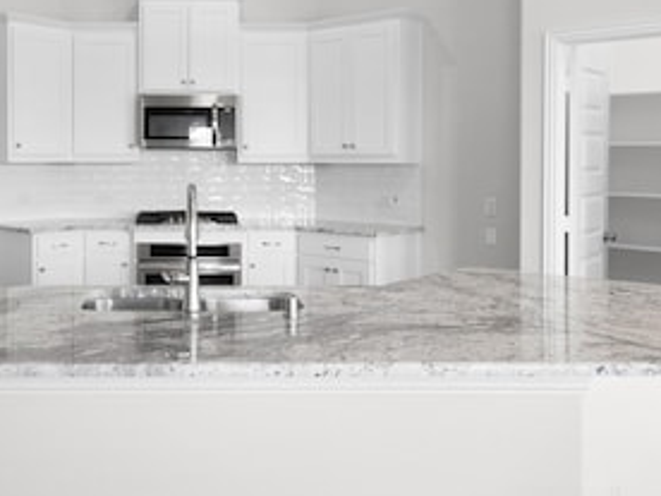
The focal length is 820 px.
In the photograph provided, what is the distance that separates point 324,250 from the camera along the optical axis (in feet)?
19.2

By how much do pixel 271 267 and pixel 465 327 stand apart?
3.69 metres

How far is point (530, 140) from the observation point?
4.74 m

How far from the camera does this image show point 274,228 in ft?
19.5

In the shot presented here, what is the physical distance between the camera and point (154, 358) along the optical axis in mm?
1910

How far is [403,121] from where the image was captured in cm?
566

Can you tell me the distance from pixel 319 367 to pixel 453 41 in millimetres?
4266

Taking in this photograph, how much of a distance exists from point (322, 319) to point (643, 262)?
191 inches

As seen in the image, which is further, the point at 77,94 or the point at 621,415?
the point at 77,94

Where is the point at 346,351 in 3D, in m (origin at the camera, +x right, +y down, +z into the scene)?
(0.03, 0.24, 2.03)

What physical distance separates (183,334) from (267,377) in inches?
11.2

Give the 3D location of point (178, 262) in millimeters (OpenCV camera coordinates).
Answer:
(-1077, 104, 5765)

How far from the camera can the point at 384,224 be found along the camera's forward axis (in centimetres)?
608

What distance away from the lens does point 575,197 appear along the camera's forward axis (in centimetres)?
484

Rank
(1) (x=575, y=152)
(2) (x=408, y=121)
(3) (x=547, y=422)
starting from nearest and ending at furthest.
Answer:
1. (3) (x=547, y=422)
2. (1) (x=575, y=152)
3. (2) (x=408, y=121)

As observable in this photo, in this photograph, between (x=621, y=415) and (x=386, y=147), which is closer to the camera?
(x=621, y=415)

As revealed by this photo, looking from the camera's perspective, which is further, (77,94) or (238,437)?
(77,94)

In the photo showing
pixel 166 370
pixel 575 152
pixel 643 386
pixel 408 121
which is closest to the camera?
pixel 166 370

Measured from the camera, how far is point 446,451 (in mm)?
2253

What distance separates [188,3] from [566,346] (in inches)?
172

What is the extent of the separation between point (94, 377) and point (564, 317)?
135 cm

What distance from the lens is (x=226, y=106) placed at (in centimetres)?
596

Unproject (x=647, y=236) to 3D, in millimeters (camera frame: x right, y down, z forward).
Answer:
(2231, -113, 6533)
